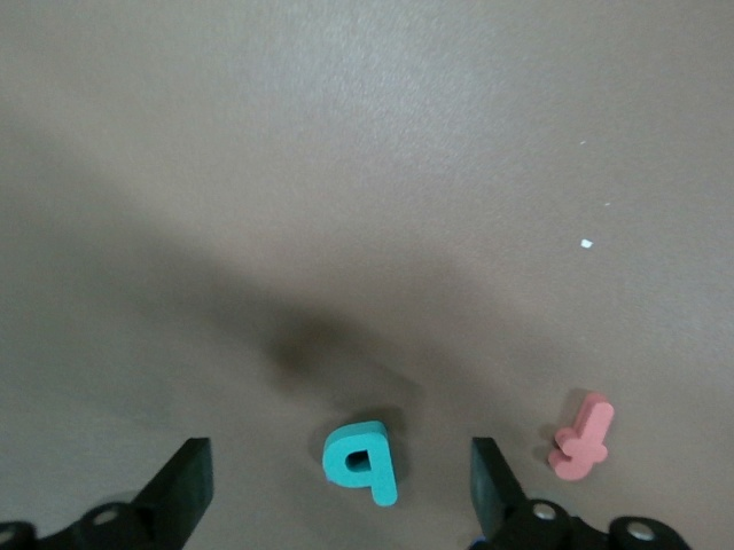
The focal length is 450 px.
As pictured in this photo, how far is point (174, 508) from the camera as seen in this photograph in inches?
4.78

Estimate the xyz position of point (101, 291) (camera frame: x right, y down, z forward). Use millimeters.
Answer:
(-95, 4, 156)

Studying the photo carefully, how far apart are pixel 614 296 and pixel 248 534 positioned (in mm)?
169

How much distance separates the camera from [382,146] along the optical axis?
145 millimetres

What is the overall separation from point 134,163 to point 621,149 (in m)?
0.16

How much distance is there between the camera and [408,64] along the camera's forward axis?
0.14 m

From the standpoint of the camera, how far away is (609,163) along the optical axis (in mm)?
145

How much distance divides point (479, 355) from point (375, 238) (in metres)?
0.06

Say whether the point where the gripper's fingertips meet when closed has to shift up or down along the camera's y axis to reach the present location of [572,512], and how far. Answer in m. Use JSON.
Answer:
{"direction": "down", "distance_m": 0.030}

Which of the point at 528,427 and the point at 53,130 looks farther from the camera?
the point at 528,427

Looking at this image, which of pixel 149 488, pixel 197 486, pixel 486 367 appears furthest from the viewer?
pixel 486 367

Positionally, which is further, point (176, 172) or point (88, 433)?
point (88, 433)

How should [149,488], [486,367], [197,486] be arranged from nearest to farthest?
[149,488] → [197,486] → [486,367]

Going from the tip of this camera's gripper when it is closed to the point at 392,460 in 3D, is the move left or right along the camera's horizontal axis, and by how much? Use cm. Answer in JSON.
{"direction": "right", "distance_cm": 1.9}

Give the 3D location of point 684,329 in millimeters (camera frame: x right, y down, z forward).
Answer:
(112, 18, 158)

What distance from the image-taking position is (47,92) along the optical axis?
0.14m

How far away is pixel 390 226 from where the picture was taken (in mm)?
150

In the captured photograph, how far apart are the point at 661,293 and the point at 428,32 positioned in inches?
4.68

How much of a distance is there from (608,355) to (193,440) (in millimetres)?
148

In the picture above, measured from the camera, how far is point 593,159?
0.476ft

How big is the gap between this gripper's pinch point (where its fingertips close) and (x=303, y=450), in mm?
17

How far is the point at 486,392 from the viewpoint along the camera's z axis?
16.4 centimetres

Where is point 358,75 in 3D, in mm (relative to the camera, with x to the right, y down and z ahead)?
(-4, -65, 140)

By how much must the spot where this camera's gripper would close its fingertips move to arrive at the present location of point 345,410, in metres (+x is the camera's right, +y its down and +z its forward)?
(0.001, -0.013, 0.002)

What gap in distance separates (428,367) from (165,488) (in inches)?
3.57

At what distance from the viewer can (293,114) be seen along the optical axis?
0.14m

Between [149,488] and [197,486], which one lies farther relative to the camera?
[197,486]
